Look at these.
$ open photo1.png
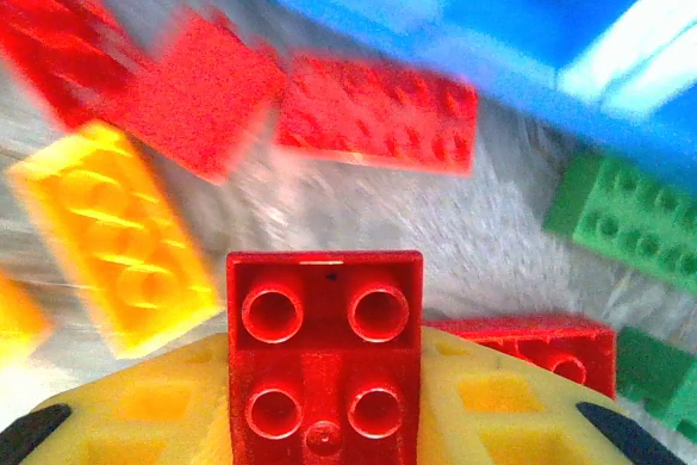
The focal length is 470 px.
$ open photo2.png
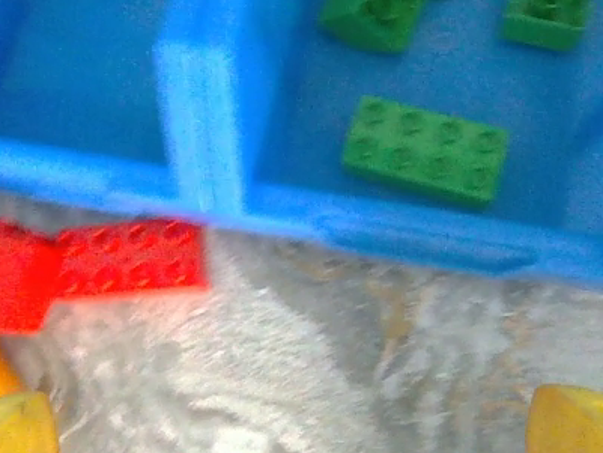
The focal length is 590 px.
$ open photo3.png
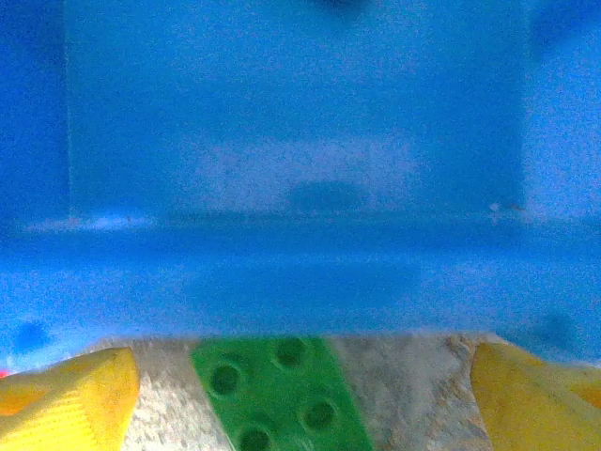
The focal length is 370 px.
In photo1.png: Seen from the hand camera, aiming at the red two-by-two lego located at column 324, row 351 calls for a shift up.
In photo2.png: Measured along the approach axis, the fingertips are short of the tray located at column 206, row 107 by 11 centimetres.
